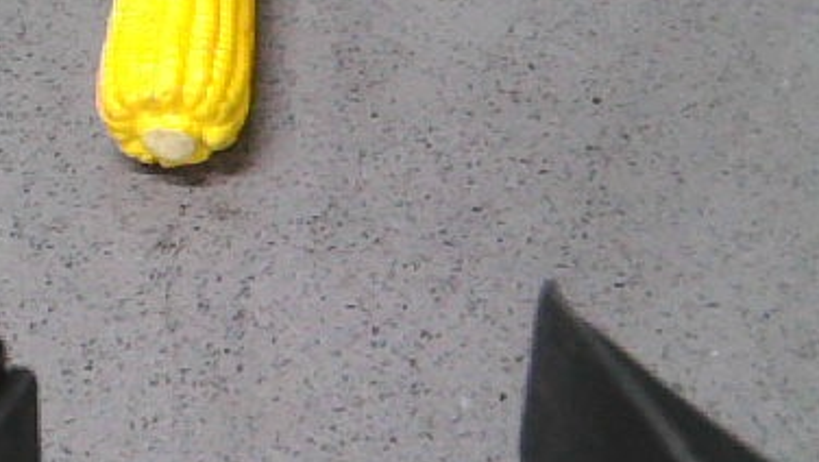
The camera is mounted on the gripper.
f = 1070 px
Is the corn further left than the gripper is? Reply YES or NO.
YES.

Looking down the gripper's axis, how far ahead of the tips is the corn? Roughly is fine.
25 centimeters.

